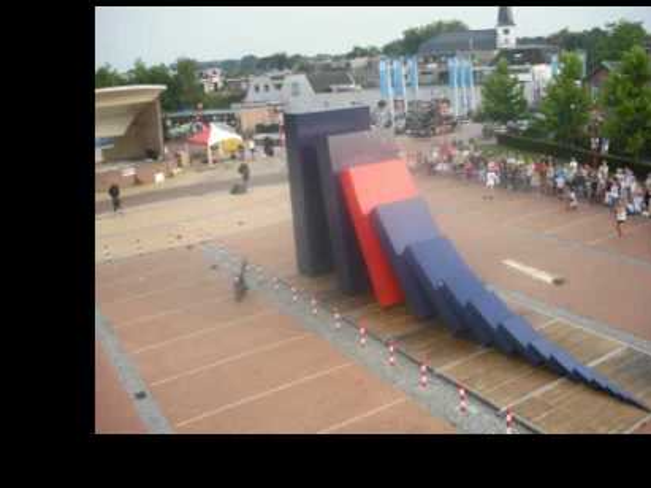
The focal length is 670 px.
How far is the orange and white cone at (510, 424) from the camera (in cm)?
1053.1
